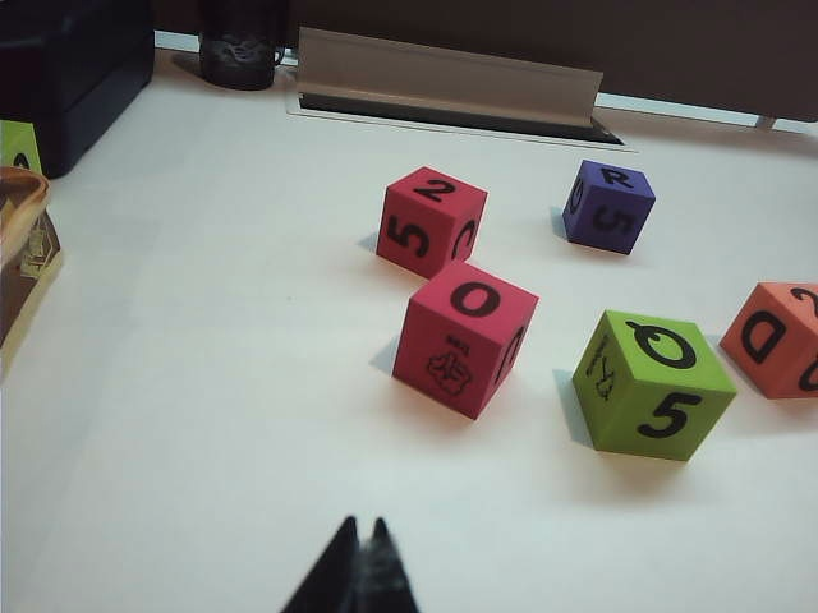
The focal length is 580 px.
Q1. Pushing the orange block at [771, 339] in a straight line until it touches the red cube at [467, 318]: which way does the orange block at [771, 339] travel in the camera's view, left or right?
A1. left

Q2. If sunlight bounced off a mirror at the orange block at [771, 339] and landed on the red cube at [467, 318], which way in the frame would the reflected light travel, right or left?
A2. left

Q3. Which edge of the image, left or right, is the gripper closer to than the lime-green block at [655, 388] is?
A3. left

